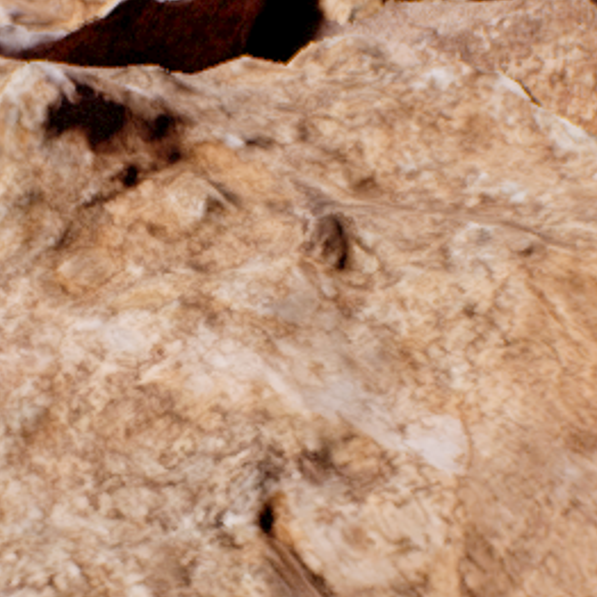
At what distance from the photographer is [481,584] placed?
522 inches

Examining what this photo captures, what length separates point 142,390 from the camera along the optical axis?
1520cm

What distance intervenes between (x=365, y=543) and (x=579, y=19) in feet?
95.0

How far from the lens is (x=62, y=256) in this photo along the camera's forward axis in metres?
19.2

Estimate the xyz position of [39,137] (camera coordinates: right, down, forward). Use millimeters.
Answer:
(-7324, -4470, 20076)

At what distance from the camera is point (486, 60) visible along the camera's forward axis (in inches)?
1356

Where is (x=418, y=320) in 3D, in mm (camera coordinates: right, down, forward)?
(2624, 572, 17325)

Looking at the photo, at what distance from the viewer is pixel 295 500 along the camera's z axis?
43.9ft

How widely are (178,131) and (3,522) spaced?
14471mm

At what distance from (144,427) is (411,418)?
556 centimetres

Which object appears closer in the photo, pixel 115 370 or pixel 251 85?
pixel 115 370

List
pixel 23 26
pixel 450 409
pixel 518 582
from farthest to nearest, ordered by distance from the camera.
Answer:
pixel 23 26 → pixel 450 409 → pixel 518 582

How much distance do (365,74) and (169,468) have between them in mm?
19704

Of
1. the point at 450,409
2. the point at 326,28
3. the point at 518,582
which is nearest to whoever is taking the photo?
the point at 518,582

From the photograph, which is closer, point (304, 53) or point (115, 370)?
point (115, 370)

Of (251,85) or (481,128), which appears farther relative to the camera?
(251,85)

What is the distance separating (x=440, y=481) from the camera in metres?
14.4

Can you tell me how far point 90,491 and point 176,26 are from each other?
85.6ft

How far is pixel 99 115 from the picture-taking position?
69.3 ft

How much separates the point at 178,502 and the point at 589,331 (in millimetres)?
9540

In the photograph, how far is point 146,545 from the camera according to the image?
11868 millimetres

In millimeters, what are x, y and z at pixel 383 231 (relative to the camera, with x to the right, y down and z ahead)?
(2122, -1691, 20097)

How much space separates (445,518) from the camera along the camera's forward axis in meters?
13.8
